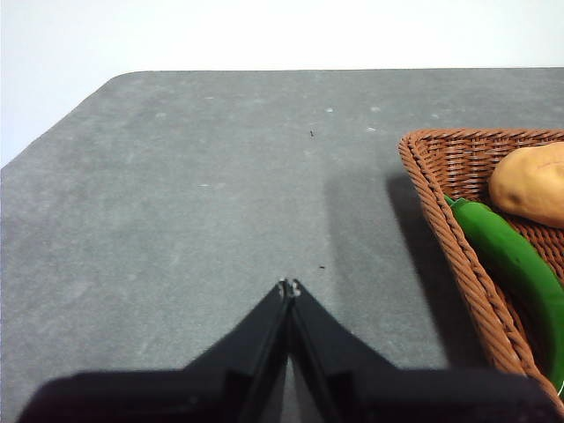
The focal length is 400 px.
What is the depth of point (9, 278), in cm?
29.4
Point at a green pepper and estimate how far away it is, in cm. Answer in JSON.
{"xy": [515, 264], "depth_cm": 25.2}
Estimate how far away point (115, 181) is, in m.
0.406
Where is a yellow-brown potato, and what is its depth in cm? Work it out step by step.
Location: (527, 180)
Edge pixels: (526, 147), (526, 217)
Apparent size = 217 - 147 = 70 px
Physical size ≈ 5.5 cm
Depth = focal length * physical size / apparent size = 400 * 5.5 / 70 = 31.4 cm
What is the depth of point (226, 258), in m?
0.310
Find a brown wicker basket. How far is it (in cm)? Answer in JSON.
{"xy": [451, 162], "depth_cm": 35.8}
